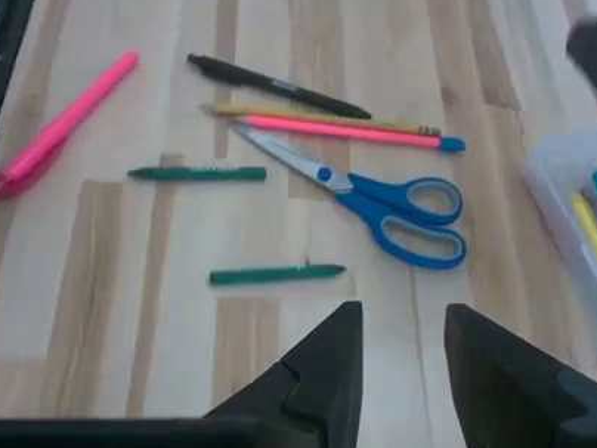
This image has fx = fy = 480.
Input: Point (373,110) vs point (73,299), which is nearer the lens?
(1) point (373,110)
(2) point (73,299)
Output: (2) point (73,299)
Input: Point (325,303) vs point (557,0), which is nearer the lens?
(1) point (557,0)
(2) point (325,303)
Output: (2) point (325,303)
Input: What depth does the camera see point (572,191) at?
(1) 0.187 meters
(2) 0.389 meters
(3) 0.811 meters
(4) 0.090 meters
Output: (2) 0.389 meters
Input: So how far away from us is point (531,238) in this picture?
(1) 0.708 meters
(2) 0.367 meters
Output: (2) 0.367 meters
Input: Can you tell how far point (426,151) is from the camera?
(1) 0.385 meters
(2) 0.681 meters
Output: (1) 0.385 meters
